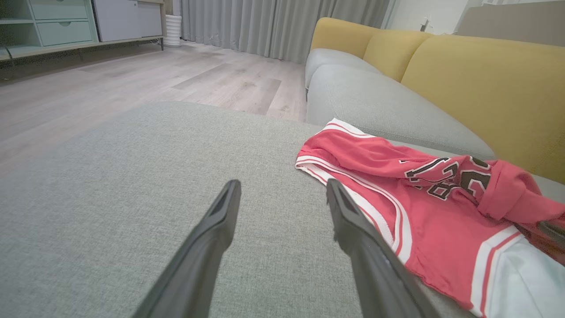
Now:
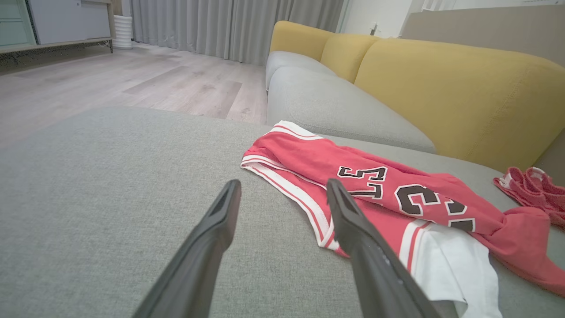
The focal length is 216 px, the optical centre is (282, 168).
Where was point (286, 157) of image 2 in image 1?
[343, 160]
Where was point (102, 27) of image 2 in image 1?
[155, 26]
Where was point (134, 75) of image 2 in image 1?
[182, 72]
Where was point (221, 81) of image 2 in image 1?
[261, 78]
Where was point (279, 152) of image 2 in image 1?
[335, 151]
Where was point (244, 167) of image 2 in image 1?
[299, 167]
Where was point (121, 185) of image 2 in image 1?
[184, 178]
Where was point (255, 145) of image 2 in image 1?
[307, 144]
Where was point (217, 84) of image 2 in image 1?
[257, 81]
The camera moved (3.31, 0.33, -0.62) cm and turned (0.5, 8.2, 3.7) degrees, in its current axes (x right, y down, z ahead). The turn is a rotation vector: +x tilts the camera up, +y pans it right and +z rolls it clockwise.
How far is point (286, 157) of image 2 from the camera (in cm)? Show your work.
In image 1: (343, 160)
Lens distortion: small
Without the rotation = (343, 160) rotated by (-0.5, -8.2, -3.7) degrees = (310, 159)
Shift in x = 310 - 286 = 24 px
Pixels from centre = 310 - 282 = 28 px
Depth = (focal length * move right - pixels from centre * move ahead) / shift = (216 * 3.31 - 28 * (-0.62)) / 24 = (714.96 - (-17.36)) / 24 = 732.32 / 24 = 30.5 cm
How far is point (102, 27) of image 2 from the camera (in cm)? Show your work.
In image 1: (155, 26)
Lens distortion: too large to triangulate
Depth: about 207.1 cm
